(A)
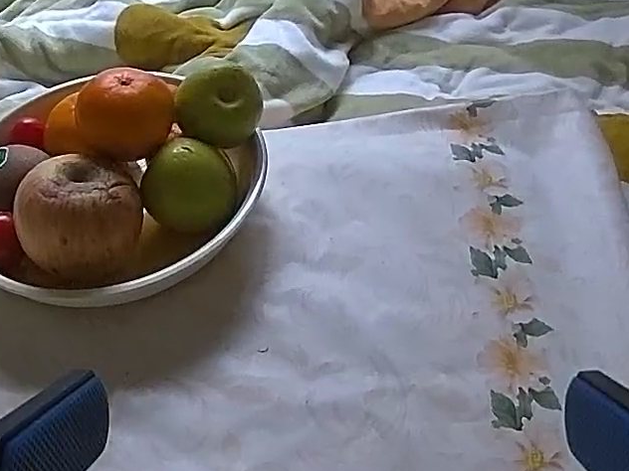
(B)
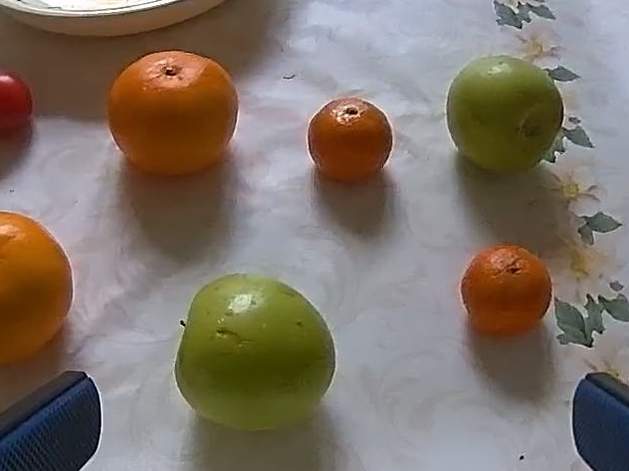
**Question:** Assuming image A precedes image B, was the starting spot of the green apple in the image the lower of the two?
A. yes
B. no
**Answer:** B. no

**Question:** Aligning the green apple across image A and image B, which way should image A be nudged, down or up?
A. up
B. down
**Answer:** B. down

